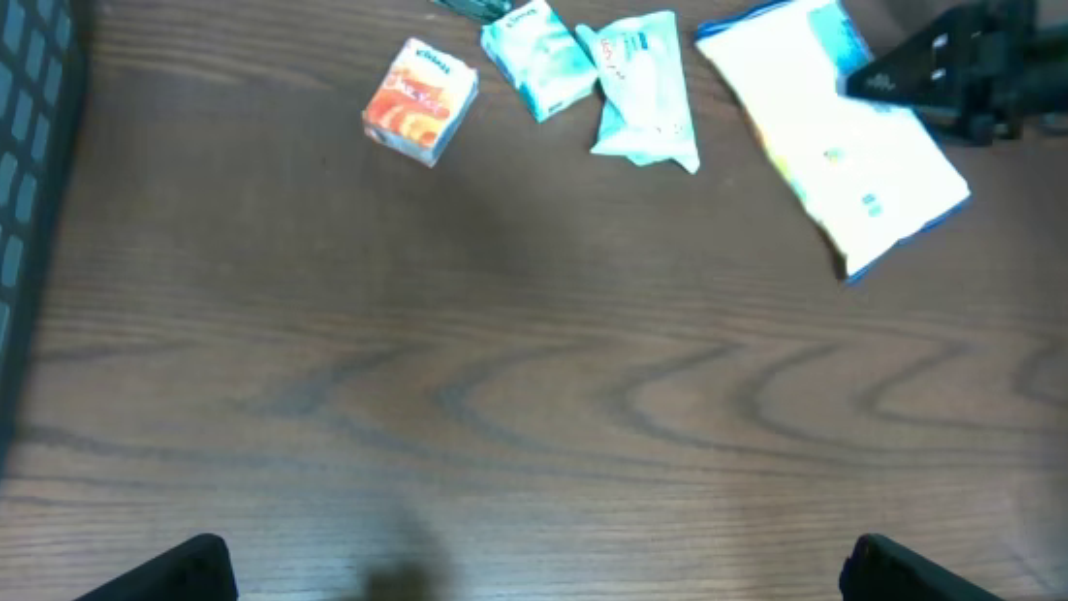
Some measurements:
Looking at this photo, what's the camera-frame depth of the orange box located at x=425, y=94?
The estimated depth of the orange box located at x=425, y=94 from the camera is 42 centimetres.

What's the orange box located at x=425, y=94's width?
The span of the orange box located at x=425, y=94 from edge to edge is 6 centimetres.

